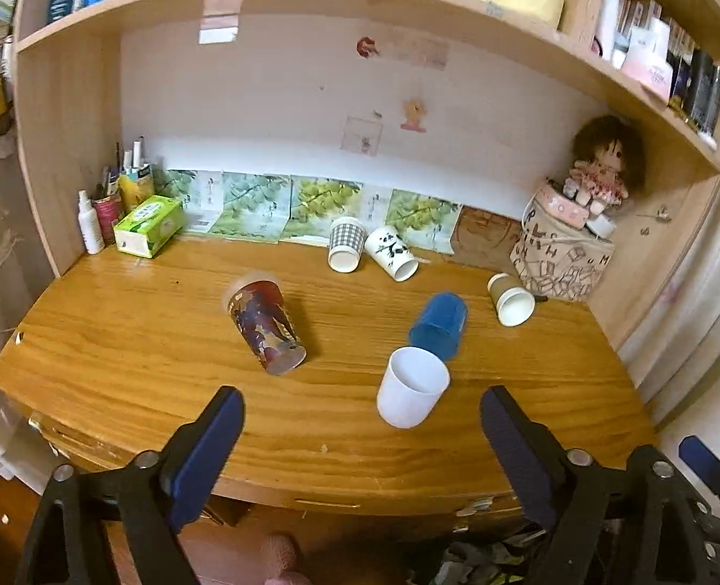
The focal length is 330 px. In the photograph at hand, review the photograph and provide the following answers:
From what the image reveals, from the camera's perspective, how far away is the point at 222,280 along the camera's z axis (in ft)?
1.671

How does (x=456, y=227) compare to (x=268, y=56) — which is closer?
(x=268, y=56)

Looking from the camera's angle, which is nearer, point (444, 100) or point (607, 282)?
point (444, 100)

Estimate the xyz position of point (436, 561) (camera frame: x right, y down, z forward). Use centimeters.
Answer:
(19.5, 67.9, 61.2)

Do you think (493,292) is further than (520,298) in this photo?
Yes

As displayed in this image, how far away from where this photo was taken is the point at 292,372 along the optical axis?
0.401m

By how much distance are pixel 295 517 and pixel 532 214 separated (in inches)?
40.81

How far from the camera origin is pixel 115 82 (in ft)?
1.459

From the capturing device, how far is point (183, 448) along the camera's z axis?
7.2 centimetres

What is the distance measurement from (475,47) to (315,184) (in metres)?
0.425

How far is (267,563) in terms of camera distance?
668mm

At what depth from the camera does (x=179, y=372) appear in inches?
14.38

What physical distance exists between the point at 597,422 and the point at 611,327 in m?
0.266

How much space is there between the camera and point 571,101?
0.491 meters

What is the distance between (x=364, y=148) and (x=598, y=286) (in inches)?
23.48

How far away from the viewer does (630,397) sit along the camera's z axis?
44.5 centimetres

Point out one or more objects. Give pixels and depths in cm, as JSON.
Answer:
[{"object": "wooden desk", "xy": [132, 349], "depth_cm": 37.2}, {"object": "standing white cup", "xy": [412, 387], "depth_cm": 33.8}, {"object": "doll", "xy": [602, 167], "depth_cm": 49.8}, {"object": "lettered fabric bin", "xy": [563, 258], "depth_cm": 57.4}, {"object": "green box", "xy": [149, 225], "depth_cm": 49.3}, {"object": "white spray bottle", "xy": [88, 223], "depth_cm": 46.5}]

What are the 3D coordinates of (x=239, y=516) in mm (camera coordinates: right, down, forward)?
(-362, 672, 774)
